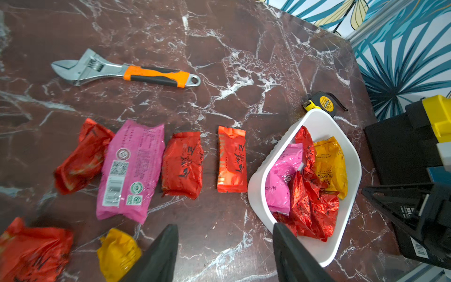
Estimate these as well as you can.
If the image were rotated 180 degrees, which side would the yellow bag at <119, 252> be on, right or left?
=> right
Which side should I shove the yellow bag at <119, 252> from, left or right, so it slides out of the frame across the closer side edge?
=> right
